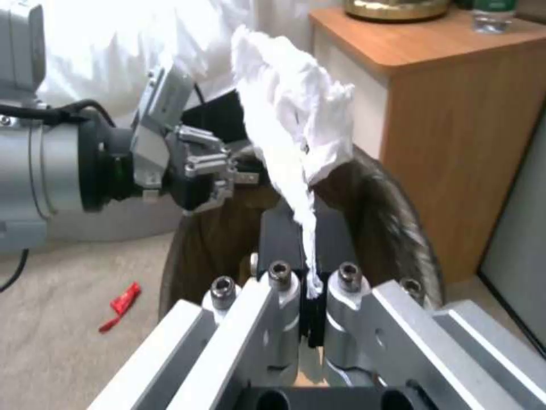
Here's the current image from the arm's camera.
Operator: What's the z-distance of pixel <115, 248> from the camera in millimetres?
Robot: 806 mm
Operator: Say the depth of pixel <121, 164>. In millimetres, please.
Robot: 214 mm
Operator: Work out how far pixel <453, 270> is from the camera's viewpoint. In millimetres, please.
Robot: 621 mm
Operator: What's the depth to pixel <520, 239> in millimetres?
Robot: 555 mm
Operator: What's the depth to pixel <512, 234> in millimetres?
Robot: 570 mm
